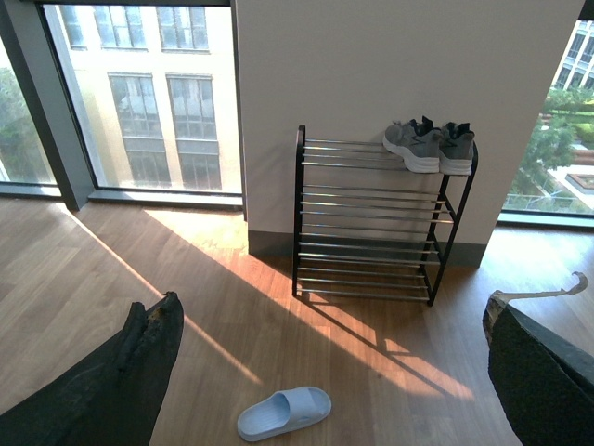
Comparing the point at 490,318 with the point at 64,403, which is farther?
the point at 490,318

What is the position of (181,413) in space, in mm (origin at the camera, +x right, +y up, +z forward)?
(-277, -444, 884)

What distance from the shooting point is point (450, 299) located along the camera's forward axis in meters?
1.20

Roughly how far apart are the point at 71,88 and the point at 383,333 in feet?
4.95

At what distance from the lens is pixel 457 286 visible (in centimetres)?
125.1

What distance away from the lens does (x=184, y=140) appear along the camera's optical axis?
1564 mm

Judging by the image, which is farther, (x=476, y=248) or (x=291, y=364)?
(x=476, y=248)

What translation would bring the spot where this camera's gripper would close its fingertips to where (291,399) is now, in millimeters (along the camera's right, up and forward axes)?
(-20, -374, 753)

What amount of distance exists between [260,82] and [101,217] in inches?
42.47

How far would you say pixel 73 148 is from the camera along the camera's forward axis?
1.59 m

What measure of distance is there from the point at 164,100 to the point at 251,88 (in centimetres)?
61.5

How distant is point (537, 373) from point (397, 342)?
1.04 m

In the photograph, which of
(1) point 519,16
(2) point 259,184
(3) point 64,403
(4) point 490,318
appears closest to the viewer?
(3) point 64,403

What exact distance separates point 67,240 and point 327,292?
1102mm

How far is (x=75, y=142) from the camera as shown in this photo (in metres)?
1.59

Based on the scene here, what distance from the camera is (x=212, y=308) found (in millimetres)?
1176

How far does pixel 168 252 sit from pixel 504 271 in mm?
1253

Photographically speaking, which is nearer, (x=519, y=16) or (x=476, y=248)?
(x=519, y=16)

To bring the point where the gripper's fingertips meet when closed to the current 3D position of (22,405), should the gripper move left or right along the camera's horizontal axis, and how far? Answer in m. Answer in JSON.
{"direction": "left", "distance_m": 0.054}

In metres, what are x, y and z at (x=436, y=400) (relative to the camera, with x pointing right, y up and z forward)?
(0.347, -0.425, 0.912)

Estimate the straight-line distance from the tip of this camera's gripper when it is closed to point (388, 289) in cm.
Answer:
118.0

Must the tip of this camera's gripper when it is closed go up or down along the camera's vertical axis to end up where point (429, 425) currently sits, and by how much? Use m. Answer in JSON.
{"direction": "down", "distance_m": 0.441}

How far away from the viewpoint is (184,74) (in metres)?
1.43

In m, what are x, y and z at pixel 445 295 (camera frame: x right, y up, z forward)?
(0.488, -0.219, 1.214)

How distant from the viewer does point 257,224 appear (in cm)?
128.4

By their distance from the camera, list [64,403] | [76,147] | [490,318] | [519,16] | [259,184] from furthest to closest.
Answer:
[76,147]
[259,184]
[519,16]
[490,318]
[64,403]

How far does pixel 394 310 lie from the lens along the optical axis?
1151 millimetres
